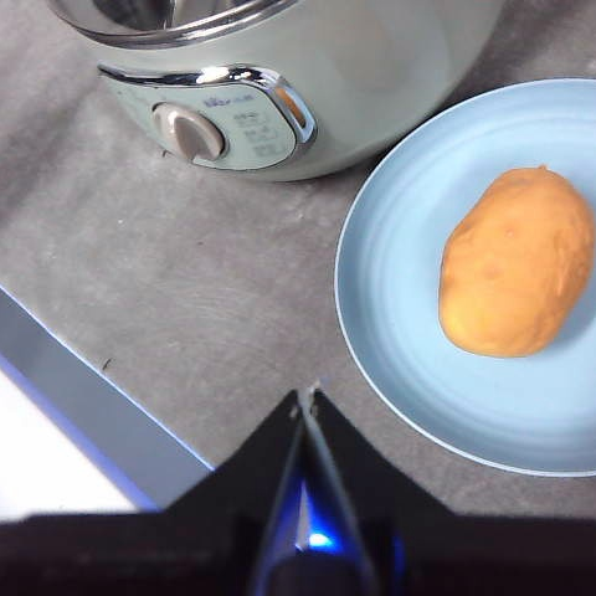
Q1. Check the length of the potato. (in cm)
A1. 8.7 cm.

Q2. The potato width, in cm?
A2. 5.9 cm.

